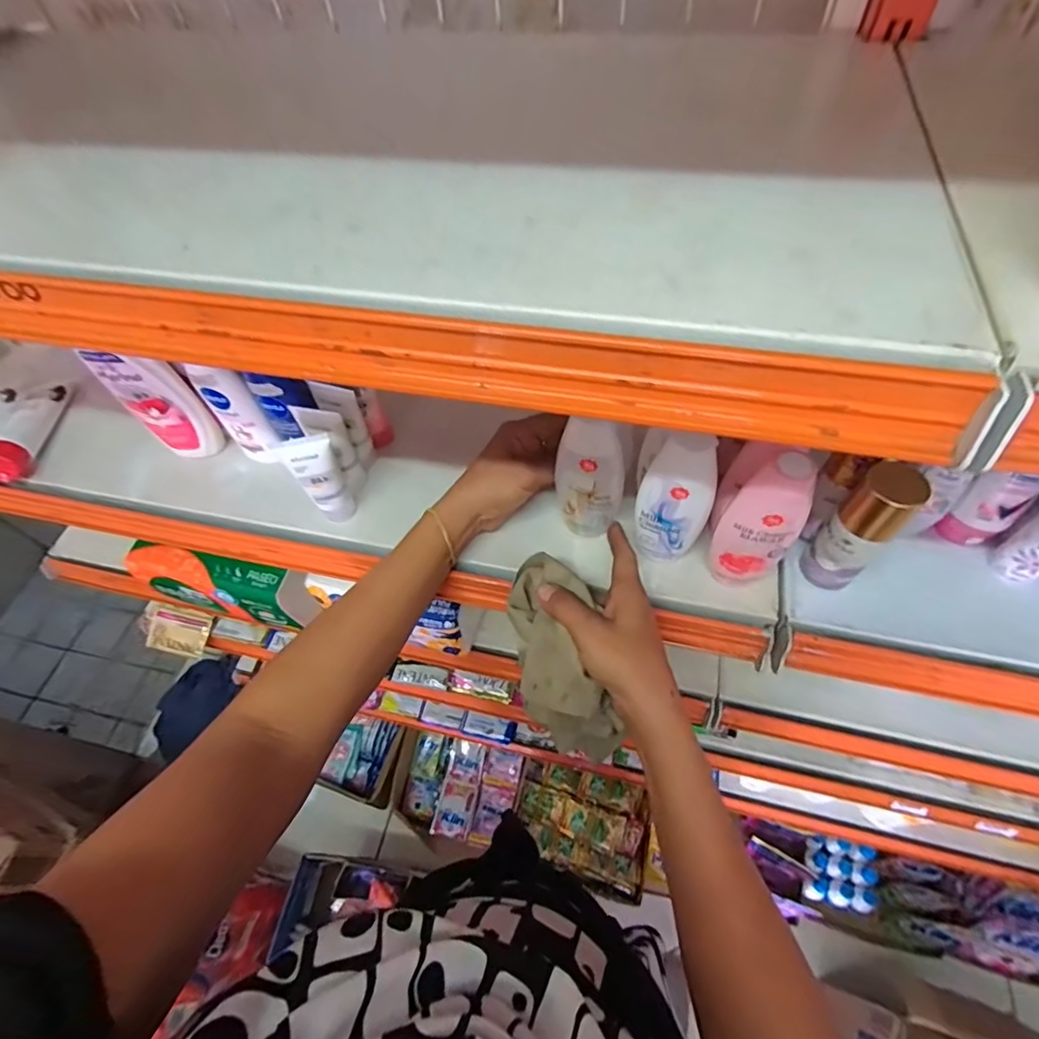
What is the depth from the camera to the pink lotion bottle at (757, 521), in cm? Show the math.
Opposite edges: (765, 444), (736, 583)
Real span across the line of sight ≈ 9.6 cm
Apparent span = √((765 - 736)² + (583 - 444)²) = 142 px
Focal length ≈ 530 px
Distance from the camera = focal length · real span / apparent span = 530 · 9.6 / 142 = 35.8 cm
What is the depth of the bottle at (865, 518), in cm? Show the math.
Opposite edges: (917, 466), (808, 582)
Real span across the line of sight ≈ 10.9 cm
Apparent span = √((917 - 808)² + (582 - 466)²) = 159 px
Distance from the camera = focal length · real span / apparent span = 530 · 10.9 / 159 = 36.3 cm
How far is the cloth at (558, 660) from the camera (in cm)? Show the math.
Opposite edges: (543, 552), (580, 756)
Real span across the line of sight ≈ 14.8 cm
Apparent span = √((580 - 543)² + (756 - 552)²) = 207 px
Distance from the camera = focal length · real span / apparent span = 530 · 14.8 / 207 = 37.9 cm
